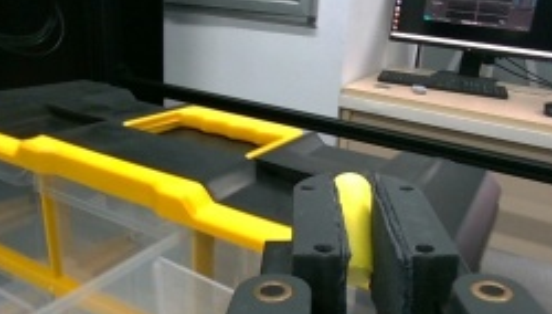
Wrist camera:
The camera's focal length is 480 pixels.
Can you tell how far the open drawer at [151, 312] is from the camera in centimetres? The depth is 23.1 cm.
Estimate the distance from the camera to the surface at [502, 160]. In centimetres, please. Estimated at 103.5 cm.
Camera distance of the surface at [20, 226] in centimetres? Maybe 34.4 cm.
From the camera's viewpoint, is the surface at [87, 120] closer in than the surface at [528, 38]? Yep
